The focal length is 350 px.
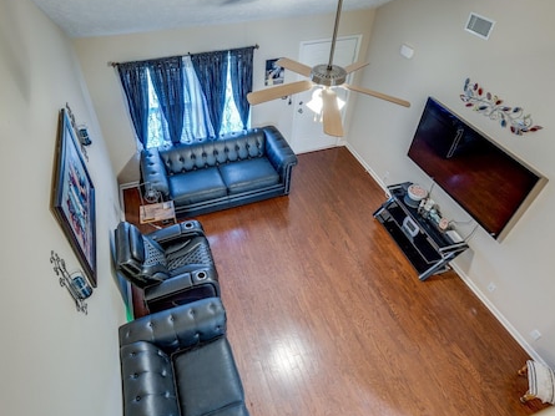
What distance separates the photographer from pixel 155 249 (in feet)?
12.5

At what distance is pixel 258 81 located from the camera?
5.11m

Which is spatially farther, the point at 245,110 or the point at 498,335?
the point at 245,110

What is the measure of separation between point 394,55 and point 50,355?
5.00 meters

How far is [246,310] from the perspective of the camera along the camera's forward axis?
3918mm

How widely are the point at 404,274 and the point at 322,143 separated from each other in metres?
2.76

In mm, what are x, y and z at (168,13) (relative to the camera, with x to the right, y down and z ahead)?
(-1074, -1927, 3235)

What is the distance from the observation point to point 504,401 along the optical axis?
3.46 metres

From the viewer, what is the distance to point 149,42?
4148mm

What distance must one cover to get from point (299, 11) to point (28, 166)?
3807 millimetres

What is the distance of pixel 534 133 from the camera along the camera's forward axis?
324 centimetres

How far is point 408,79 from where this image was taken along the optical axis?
4582 millimetres

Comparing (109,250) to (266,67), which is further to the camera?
(266,67)

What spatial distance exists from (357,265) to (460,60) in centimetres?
257

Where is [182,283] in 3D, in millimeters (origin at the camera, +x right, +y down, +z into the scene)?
(-962, 750, 3468)

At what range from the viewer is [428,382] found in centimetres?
352

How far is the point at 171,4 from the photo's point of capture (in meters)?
2.96

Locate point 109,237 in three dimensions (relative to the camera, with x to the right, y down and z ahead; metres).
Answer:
(-1.71, 0.29, 3.40)

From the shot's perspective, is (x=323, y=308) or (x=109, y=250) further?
(x=323, y=308)

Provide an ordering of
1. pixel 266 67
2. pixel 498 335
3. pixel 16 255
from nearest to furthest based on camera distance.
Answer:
pixel 16 255
pixel 498 335
pixel 266 67

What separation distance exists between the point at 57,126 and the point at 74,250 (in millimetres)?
989

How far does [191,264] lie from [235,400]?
4.77 ft

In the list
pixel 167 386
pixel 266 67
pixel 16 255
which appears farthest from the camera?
pixel 266 67
